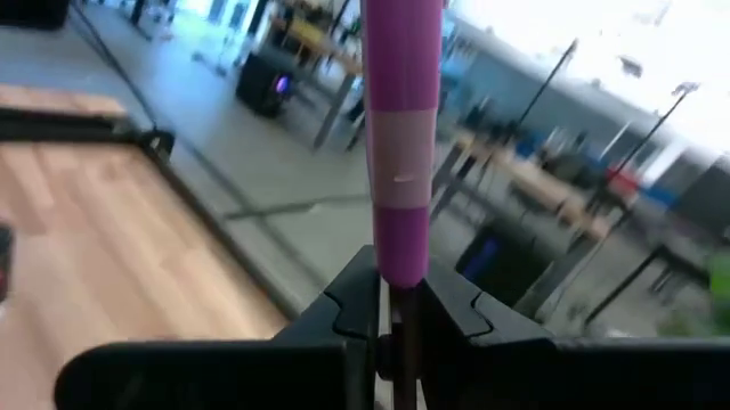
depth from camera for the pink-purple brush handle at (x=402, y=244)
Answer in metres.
about 0.08 m
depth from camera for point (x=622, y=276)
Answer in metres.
about 3.50 m
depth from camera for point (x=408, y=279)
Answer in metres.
about 0.08 m
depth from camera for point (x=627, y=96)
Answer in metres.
about 3.67 m
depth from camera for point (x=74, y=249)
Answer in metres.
about 0.44 m
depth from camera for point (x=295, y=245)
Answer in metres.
about 2.34 m
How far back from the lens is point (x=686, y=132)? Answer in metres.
about 3.49 m
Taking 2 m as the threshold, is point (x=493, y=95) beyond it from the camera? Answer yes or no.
yes
